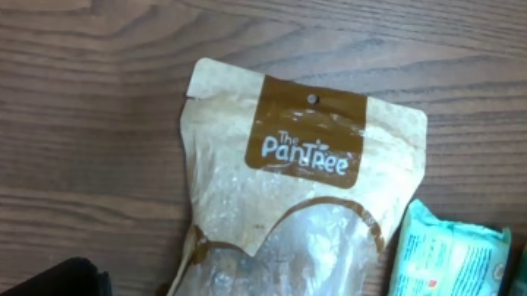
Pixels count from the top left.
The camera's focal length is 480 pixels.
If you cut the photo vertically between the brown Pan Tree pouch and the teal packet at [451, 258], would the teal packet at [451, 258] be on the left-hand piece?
No
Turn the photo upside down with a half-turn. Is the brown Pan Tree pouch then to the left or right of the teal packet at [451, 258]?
Right
